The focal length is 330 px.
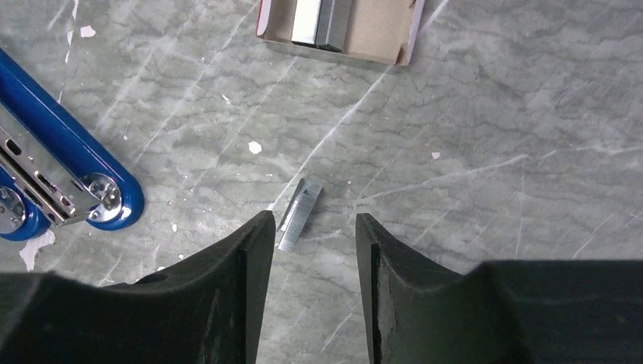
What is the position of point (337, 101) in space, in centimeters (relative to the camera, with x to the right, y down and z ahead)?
(0.5, -4.2, 17.5)

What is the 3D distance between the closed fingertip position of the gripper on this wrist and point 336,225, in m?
0.038

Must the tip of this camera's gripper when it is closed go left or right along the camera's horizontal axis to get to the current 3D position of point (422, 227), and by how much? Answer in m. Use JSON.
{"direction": "right", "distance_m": 0.058}

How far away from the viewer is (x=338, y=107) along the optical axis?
0.575 feet

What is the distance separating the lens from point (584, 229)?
0.572ft

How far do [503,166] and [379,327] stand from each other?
129 mm

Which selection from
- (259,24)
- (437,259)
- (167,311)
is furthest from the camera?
(437,259)

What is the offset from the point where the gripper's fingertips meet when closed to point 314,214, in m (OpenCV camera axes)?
(-0.002, 0.001, 0.036)

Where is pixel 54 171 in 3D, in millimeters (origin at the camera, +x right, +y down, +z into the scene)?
(-139, -5, 165)

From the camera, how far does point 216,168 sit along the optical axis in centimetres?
18.5

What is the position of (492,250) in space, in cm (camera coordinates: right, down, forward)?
(9.1, 3.9, 18.0)

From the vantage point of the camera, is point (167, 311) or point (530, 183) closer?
point (167, 311)

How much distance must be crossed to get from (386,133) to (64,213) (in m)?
0.170

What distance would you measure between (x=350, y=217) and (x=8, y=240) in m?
0.212

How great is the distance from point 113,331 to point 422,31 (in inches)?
6.86

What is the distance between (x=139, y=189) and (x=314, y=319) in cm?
12.7

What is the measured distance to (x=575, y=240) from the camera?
0.176 meters

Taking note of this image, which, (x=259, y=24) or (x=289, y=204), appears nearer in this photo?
(x=259, y=24)

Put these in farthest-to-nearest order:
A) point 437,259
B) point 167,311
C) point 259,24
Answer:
point 437,259 → point 259,24 → point 167,311

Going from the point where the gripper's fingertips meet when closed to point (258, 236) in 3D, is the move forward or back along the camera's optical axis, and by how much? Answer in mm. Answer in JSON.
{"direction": "back", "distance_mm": 33}

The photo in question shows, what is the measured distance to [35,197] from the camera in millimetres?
166

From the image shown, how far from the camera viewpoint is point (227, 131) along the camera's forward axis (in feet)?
0.596

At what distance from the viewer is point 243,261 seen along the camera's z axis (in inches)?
3.76

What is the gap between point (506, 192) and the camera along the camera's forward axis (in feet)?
0.573

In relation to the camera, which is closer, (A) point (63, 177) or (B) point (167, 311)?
(B) point (167, 311)

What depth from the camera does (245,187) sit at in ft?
0.609

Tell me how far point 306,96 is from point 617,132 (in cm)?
16.1
